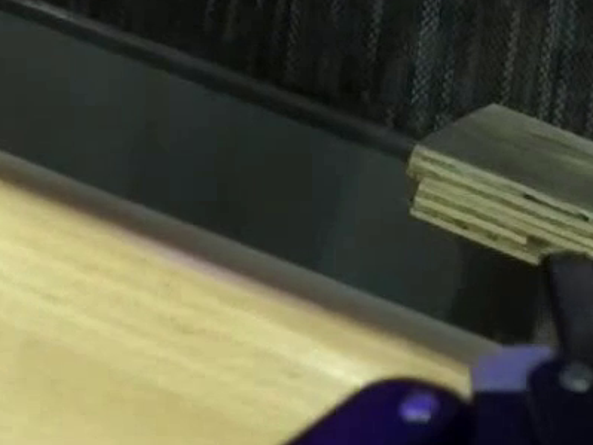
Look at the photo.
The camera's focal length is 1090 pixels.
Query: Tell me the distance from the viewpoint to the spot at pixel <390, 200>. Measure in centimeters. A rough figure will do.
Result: 119 centimeters, roughly.
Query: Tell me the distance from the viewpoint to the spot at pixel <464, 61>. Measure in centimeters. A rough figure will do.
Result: 118 centimeters, roughly.
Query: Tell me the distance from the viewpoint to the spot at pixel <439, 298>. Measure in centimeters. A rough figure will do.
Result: 119 centimeters, roughly.
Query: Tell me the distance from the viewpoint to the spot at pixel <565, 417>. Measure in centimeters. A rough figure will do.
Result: 12 centimeters, roughly.
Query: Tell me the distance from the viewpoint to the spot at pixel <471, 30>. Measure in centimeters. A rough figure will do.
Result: 118 centimeters, roughly.
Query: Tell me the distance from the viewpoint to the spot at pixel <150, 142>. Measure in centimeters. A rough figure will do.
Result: 126 centimeters, roughly.
